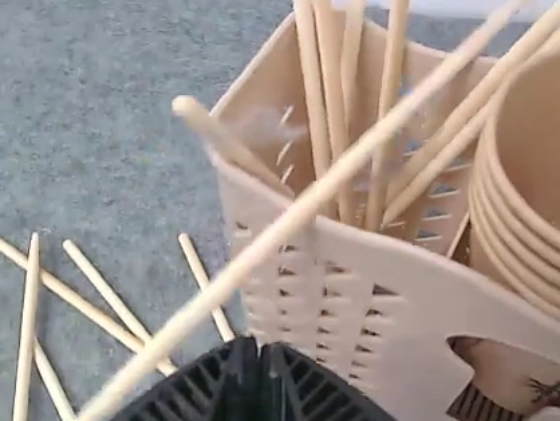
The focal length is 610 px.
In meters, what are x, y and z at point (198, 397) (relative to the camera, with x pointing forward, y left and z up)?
(0.107, 0.014, -0.033)

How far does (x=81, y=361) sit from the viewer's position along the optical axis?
29.0cm

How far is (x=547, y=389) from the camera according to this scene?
0.177 metres

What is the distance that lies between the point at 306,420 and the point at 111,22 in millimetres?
365

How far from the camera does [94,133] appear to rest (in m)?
0.362

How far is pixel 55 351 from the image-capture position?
294 millimetres

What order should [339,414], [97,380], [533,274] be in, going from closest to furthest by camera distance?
1. [339,414]
2. [533,274]
3. [97,380]

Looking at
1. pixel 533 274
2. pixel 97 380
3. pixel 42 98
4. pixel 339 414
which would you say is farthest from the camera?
pixel 42 98

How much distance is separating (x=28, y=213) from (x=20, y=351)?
8.0 centimetres

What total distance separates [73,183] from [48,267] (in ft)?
0.171

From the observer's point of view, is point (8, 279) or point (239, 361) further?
point (8, 279)

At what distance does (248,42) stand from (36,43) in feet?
0.449

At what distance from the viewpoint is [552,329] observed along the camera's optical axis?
0.133 m

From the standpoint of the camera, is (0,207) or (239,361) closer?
(239,361)

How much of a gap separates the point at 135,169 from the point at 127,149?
0.050 feet

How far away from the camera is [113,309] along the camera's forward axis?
30.1 centimetres

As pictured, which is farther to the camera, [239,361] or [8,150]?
[8,150]

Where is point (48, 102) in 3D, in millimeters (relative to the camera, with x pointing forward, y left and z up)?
(376, 140, 65)

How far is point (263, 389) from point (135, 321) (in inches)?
7.46

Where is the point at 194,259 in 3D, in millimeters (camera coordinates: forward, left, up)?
(313, 44, -25)

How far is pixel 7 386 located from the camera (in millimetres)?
286

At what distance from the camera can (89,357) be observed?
29.1 centimetres

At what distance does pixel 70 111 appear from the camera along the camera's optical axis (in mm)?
371
